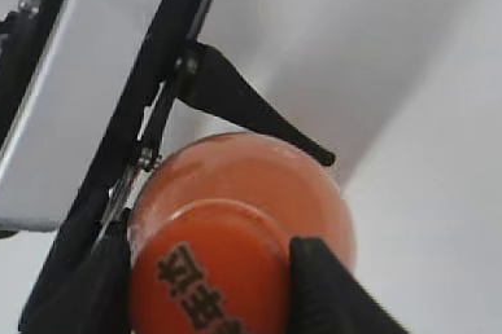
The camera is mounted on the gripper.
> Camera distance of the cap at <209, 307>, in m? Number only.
0.106
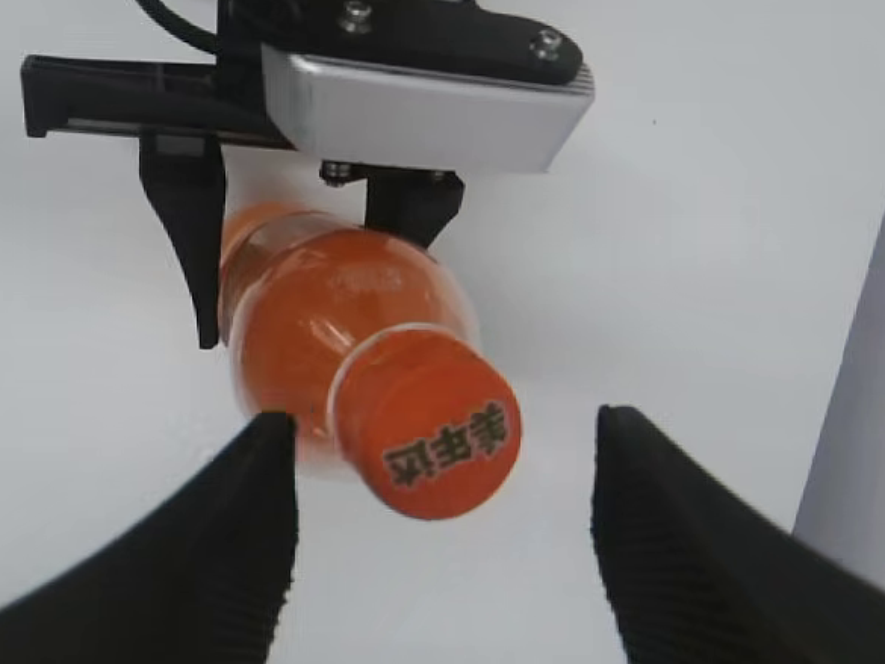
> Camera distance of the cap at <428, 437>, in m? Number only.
0.120
